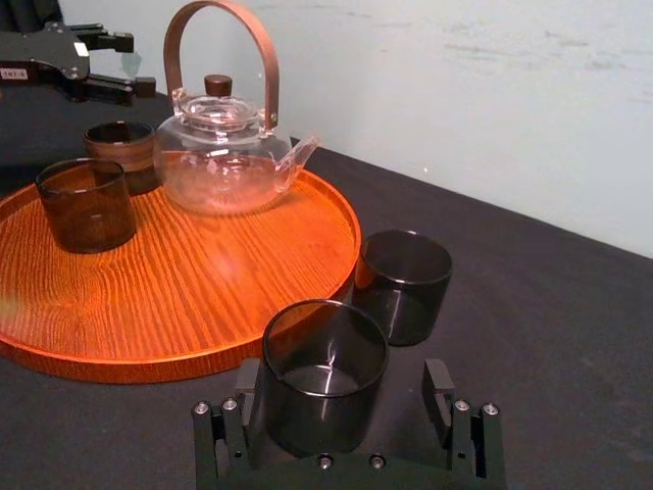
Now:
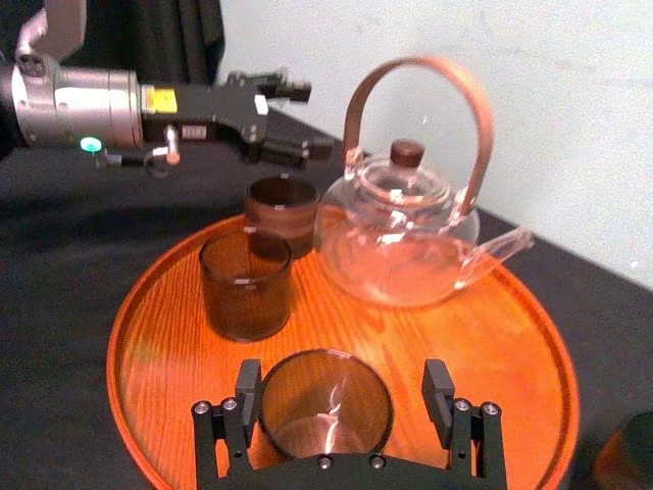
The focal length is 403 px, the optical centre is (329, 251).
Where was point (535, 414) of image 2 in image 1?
[334, 266]
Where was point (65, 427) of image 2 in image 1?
out of view
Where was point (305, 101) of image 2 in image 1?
[131, 52]
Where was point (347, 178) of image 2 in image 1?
[177, 115]
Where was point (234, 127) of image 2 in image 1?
[54, 68]
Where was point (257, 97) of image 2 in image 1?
[77, 43]
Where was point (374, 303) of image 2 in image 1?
[212, 214]
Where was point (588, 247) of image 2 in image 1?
[395, 163]
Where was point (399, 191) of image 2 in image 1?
[217, 115]
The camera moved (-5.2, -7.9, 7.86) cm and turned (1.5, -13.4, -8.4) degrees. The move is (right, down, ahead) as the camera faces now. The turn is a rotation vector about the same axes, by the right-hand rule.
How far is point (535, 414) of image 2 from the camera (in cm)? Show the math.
In image 1: (334, 266)
Lens distortion: small
Without the rotation = (334, 266) rotated by (-1.5, 13.4, 8.4) degrees = (427, 285)
Shift in y = 285 - 414 = -129 px
Pixels from centre = 285 - 251 = 34 px
Depth = (focal length · move down - pixels from centre · move ahead) / shift = (403 · (-7.9) - 34 · 7.86) / (-129) = (-3183.7 - 267.24) / (-129) = -3450.94 / (-129) = 26.8 cm
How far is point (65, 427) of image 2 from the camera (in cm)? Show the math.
In image 1: out of view, so can't triangulate
Depth by eye ≈ 23.6 cm
